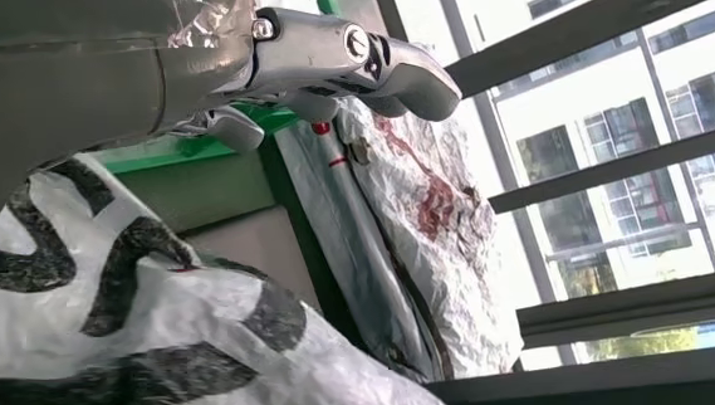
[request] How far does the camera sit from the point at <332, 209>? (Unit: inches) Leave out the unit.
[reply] 19.0
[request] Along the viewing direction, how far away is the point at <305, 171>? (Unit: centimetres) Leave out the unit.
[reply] 47.7
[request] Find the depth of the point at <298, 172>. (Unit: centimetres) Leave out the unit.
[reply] 47.8
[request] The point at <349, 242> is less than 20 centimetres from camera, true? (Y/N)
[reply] N.
